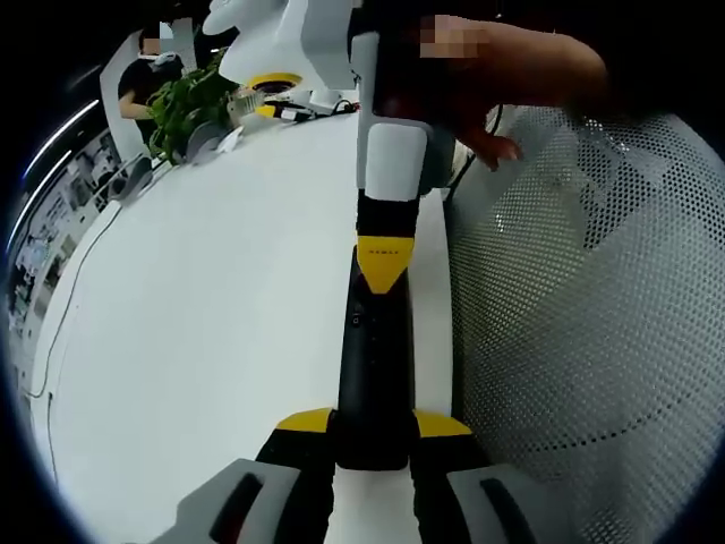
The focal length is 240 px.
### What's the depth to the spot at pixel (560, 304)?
The depth of the spot at pixel (560, 304) is 9.5 cm.

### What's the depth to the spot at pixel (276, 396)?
The depth of the spot at pixel (276, 396) is 12.5 cm.

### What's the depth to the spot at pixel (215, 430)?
The depth of the spot at pixel (215, 430) is 10.8 cm.

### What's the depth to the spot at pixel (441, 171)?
The depth of the spot at pixel (441, 171) is 9.4 cm.

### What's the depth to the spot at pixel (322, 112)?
The depth of the spot at pixel (322, 112) is 44.7 cm.

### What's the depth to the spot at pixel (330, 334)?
The depth of the spot at pixel (330, 334) is 14.8 cm.

